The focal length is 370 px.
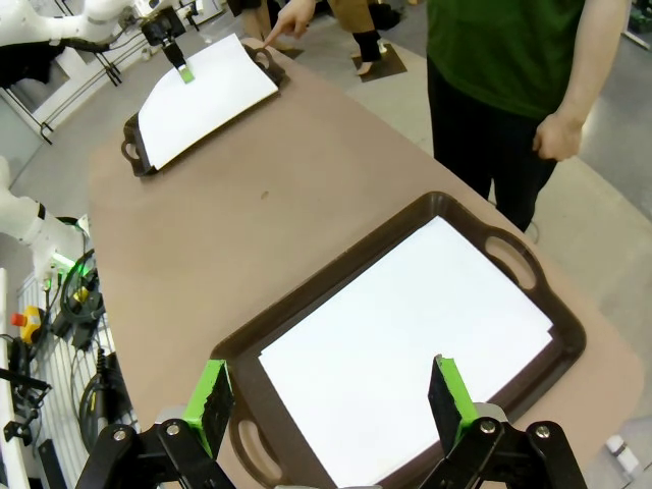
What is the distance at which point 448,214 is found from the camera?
0.465m

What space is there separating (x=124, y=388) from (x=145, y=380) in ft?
0.753

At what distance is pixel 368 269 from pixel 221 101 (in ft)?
1.717

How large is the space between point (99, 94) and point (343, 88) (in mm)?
3358

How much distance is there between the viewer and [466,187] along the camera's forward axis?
1.613 ft

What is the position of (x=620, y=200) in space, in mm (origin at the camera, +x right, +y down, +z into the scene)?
(1282, -240, 1233)

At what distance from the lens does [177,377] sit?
0.481 metres

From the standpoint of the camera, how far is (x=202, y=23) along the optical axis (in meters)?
3.457

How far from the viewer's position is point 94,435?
57.2cm

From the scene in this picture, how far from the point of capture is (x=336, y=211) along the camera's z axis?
536mm

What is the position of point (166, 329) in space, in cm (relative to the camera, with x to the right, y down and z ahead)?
(-24.9, 11.5, 52.5)

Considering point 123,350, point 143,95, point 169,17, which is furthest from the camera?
point 143,95

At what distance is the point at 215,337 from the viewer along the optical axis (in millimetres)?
494

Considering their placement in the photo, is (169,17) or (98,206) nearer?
(169,17)

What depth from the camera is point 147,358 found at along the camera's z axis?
1.679 ft

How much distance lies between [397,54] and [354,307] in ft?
6.960

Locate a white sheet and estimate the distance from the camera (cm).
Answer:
(408, 341), 41.2 cm

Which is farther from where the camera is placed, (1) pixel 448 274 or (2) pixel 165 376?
(2) pixel 165 376
